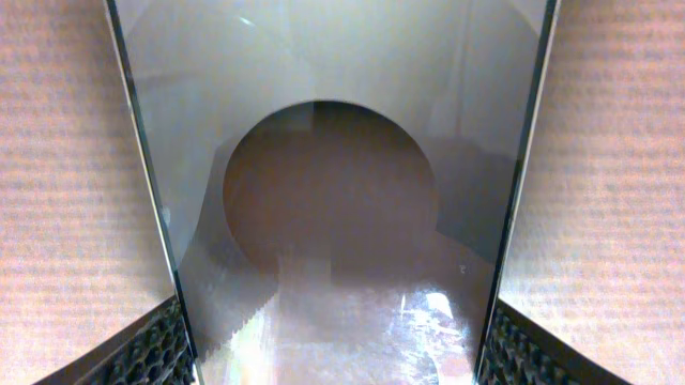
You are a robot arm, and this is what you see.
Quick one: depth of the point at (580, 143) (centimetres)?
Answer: Approximately 7.8 centimetres.
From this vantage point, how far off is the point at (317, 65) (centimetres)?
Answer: Maybe 6.4 centimetres.
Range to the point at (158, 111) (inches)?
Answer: Looks like 2.7 inches.
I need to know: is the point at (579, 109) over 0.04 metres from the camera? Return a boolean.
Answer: True
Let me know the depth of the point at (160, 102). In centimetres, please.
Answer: Somewhere near 6.7 centimetres.
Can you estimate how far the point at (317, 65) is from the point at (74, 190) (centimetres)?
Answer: That's roughly 6.7 centimetres.
